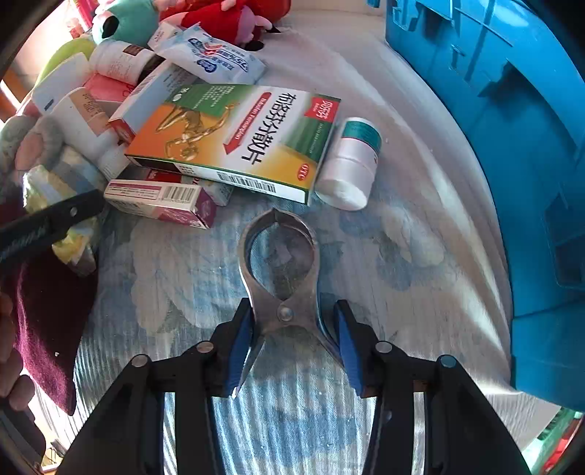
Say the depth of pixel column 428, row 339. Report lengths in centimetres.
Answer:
about 11 centimetres
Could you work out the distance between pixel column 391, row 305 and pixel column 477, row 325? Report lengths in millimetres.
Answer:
about 74 millimetres
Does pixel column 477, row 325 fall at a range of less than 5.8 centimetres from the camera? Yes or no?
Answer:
no
